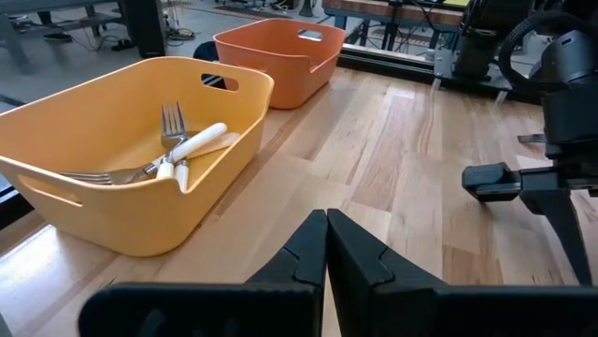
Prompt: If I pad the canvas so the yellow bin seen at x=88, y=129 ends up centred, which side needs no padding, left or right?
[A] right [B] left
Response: [A]

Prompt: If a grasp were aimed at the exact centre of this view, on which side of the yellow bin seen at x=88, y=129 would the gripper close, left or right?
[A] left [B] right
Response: [B]

